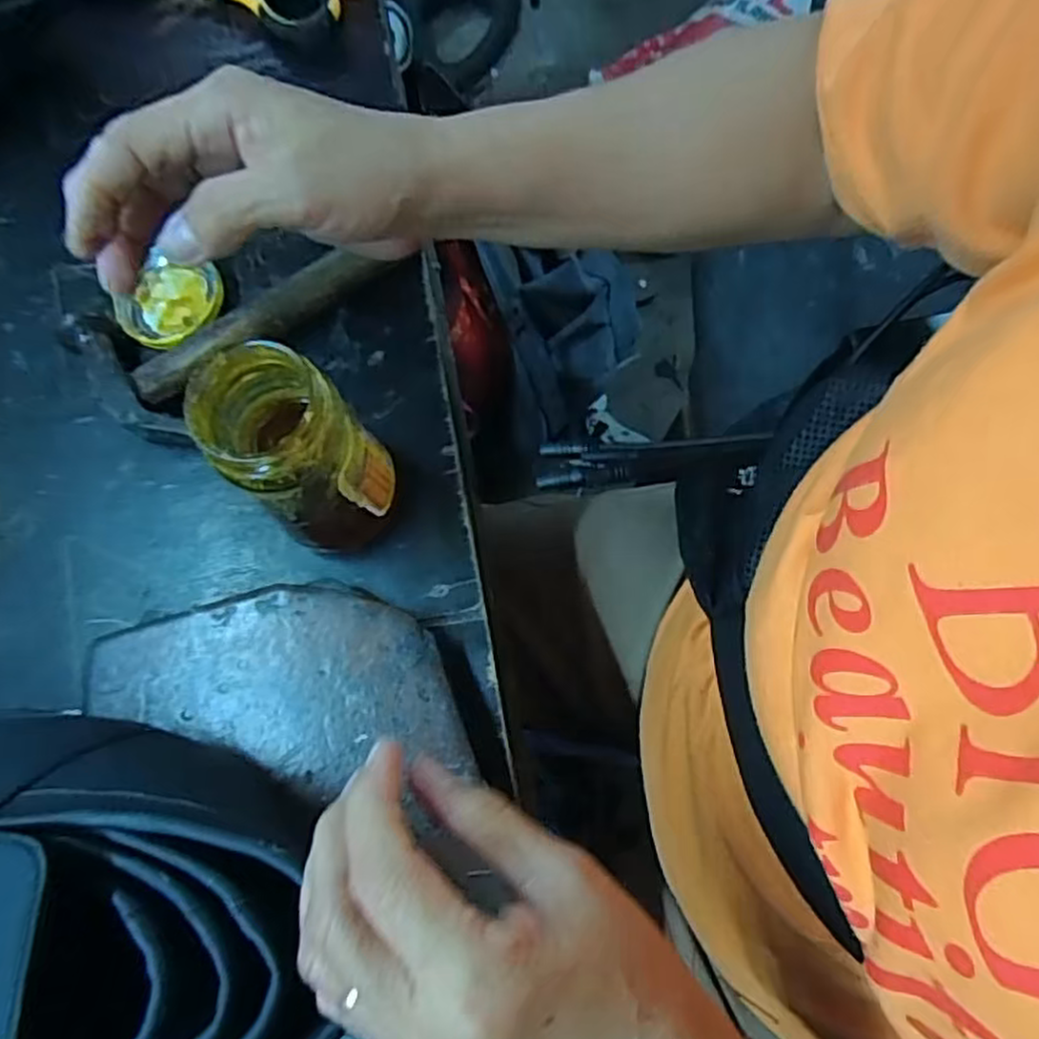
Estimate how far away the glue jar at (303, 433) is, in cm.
31.8
